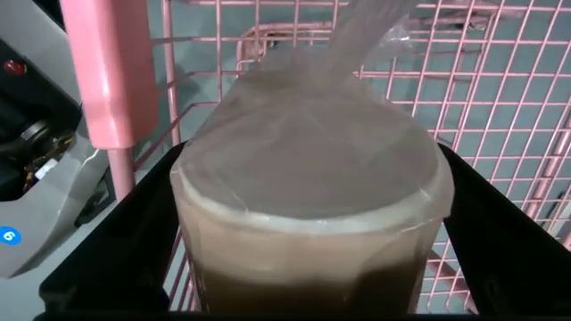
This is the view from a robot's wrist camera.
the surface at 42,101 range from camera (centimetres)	57
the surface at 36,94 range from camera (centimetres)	57
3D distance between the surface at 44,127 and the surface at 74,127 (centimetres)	14
